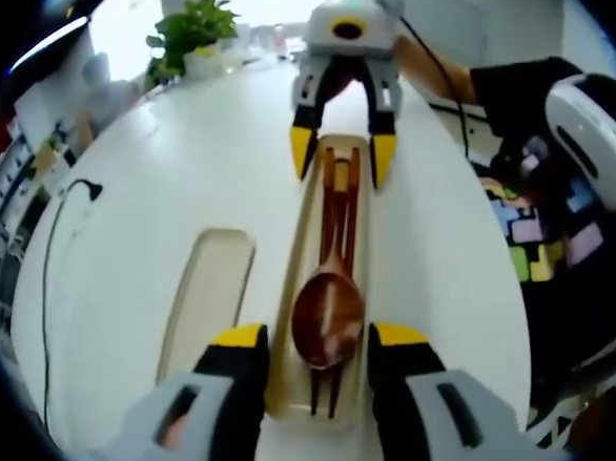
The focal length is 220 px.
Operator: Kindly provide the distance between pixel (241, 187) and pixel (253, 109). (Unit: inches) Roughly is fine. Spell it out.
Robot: Eight inches.
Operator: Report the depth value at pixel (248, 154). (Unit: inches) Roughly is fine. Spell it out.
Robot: Ten inches.
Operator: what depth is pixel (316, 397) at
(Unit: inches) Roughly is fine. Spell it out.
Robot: Four inches.
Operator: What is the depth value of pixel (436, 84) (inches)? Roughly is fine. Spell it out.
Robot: Ten inches.
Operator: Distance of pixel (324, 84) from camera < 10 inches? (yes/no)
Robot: Yes.
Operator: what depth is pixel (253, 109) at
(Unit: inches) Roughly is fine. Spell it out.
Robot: Thirteen inches.
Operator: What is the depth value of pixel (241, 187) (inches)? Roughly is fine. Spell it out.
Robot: Eight inches.
